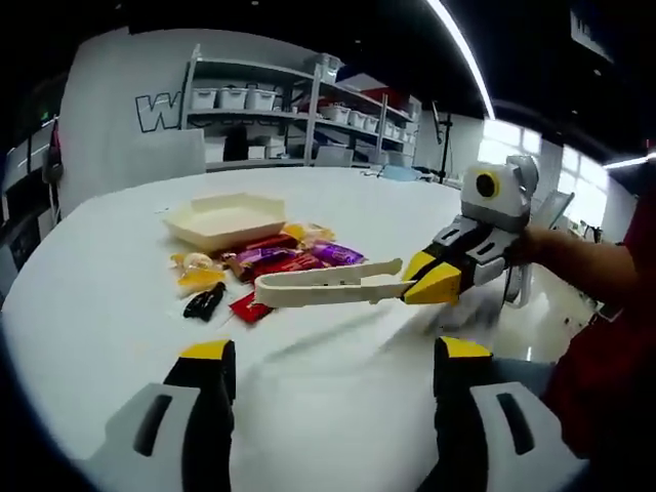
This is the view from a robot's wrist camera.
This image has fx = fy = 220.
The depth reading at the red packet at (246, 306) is 17.2 cm.
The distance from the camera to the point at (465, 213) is 20.7 cm.
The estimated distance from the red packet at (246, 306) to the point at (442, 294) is 16.3 cm.
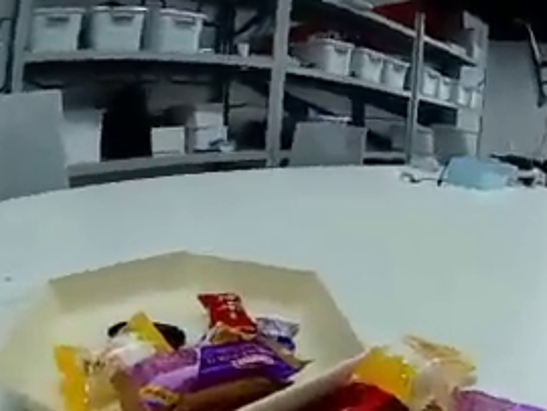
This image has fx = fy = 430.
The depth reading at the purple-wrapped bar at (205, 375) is 15.8 cm.
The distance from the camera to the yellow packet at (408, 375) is 19.3 cm.
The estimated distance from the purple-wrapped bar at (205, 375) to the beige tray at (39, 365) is 12.1 cm.
